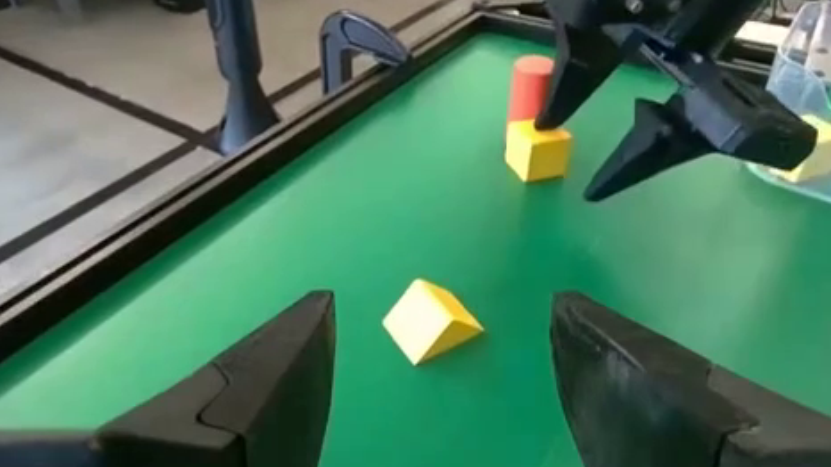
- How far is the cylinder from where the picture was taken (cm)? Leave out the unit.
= 37.0
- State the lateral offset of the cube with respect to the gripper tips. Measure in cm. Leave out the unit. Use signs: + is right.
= +7.7
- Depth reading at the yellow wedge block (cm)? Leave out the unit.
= 26.7
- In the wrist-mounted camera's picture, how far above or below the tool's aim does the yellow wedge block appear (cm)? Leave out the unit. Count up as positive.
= -8.0
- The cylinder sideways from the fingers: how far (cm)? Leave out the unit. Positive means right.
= +7.7
